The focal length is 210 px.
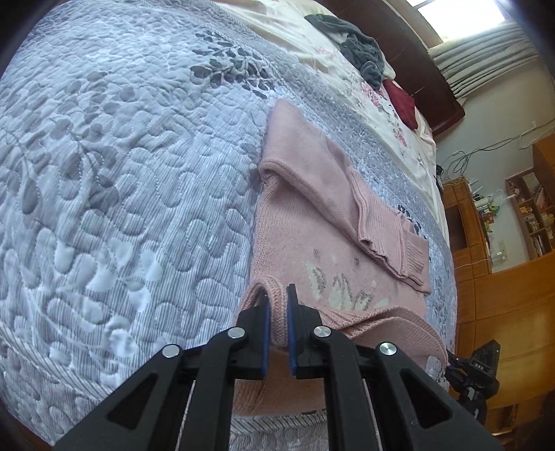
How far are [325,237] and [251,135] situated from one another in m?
0.149

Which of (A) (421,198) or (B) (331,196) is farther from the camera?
(A) (421,198)

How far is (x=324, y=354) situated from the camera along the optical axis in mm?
71

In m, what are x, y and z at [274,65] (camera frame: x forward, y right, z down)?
(0.306, -0.006, -0.321)

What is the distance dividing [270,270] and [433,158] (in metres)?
1.574

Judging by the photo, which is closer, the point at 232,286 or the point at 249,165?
the point at 232,286

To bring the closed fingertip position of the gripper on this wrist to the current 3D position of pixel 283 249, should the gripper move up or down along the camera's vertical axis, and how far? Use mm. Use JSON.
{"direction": "up", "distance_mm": 22}

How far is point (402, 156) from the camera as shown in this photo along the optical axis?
70.0cm

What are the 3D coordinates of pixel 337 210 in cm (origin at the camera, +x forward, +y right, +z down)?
(26.4, 7.6, -3.2)

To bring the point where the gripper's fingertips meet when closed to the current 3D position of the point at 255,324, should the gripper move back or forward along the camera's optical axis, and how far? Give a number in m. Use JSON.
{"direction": "back", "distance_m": 0.042}

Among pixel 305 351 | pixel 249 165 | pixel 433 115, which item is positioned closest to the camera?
pixel 305 351

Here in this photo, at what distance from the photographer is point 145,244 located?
0.125 metres

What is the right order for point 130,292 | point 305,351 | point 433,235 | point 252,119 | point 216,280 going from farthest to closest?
point 433,235, point 252,119, point 216,280, point 130,292, point 305,351

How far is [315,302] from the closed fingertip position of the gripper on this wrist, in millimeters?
80

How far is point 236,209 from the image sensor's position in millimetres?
186

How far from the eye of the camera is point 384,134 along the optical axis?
640mm

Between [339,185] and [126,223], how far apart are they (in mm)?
266

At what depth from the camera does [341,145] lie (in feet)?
1.352

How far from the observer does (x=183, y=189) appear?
0.507 feet

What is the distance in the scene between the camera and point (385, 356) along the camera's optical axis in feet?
0.201

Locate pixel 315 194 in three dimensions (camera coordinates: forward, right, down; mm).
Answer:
(240, 44, -48)

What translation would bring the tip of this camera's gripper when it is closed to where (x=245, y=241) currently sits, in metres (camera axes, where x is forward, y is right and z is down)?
(0.054, -0.028, -0.030)

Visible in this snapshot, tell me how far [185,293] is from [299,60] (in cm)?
56.3

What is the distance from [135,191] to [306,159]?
0.201 m

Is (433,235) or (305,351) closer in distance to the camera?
(305,351)

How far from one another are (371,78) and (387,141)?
443 mm

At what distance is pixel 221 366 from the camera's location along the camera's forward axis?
5.9cm
